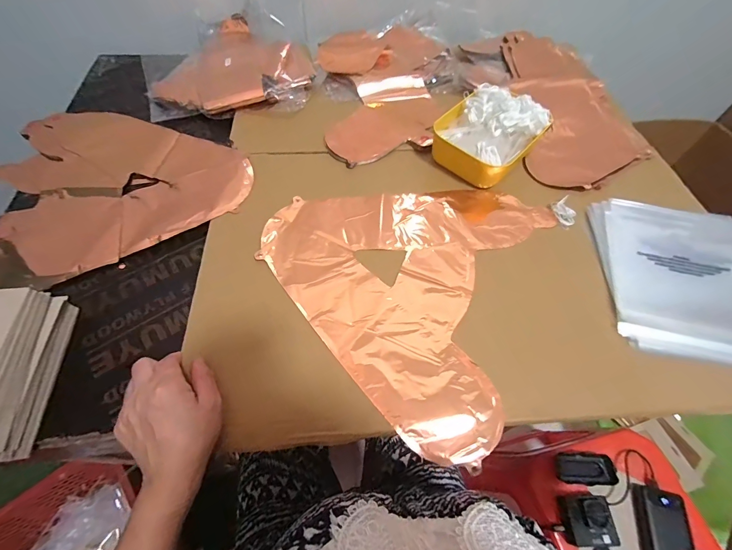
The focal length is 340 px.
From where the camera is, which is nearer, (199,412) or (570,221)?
(199,412)

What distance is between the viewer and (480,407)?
36.2 centimetres

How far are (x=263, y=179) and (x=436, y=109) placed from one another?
13.92 inches

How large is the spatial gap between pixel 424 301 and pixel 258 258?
228mm

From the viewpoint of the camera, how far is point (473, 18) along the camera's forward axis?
30.53 inches

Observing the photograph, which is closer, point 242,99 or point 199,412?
point 199,412

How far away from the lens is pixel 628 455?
668 millimetres

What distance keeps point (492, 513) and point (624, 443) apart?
0.607 m

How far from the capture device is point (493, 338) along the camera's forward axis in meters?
0.532

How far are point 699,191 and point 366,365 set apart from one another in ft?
4.798

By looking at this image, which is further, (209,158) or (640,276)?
(209,158)

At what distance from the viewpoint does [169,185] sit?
53.6cm

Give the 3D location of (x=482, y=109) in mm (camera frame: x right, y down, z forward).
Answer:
(182, -258, 525)

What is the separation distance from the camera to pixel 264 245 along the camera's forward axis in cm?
46.3

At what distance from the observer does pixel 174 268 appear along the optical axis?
459 millimetres

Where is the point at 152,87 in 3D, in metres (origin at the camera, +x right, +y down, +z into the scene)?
(-0.408, -0.359, 0.643)

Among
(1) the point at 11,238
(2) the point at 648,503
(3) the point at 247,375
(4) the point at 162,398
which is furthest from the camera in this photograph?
(2) the point at 648,503

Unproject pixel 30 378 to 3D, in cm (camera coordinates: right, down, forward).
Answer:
(-33.7, 10.3, 33.7)

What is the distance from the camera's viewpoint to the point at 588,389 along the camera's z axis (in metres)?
0.459

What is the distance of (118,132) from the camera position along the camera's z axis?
0.586 metres

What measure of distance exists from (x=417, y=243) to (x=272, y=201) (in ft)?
0.750

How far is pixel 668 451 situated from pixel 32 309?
1.535 metres

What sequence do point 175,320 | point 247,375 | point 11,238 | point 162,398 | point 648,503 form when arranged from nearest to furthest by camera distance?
point 162,398 → point 247,375 → point 175,320 → point 11,238 → point 648,503
